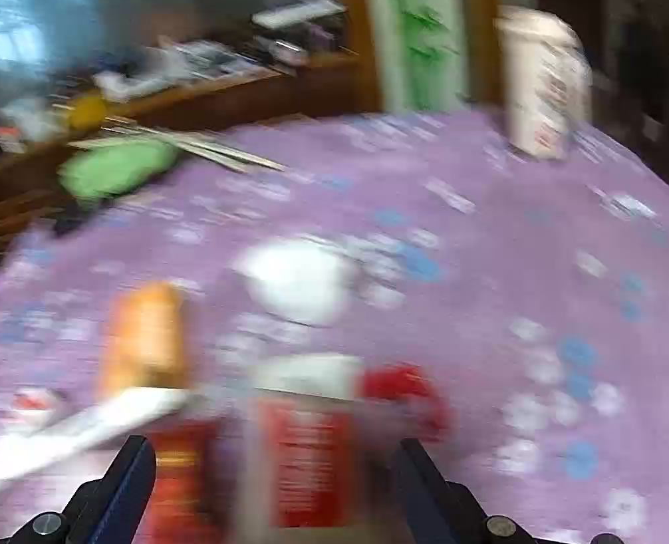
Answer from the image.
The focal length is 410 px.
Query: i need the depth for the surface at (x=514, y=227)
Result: Somewhere near 13.6 inches.
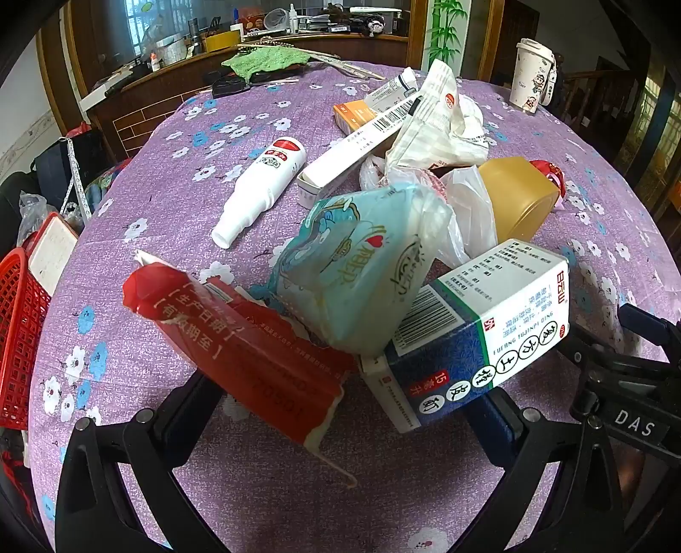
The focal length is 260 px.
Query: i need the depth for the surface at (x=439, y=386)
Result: Somewhere near 2.7 inches.
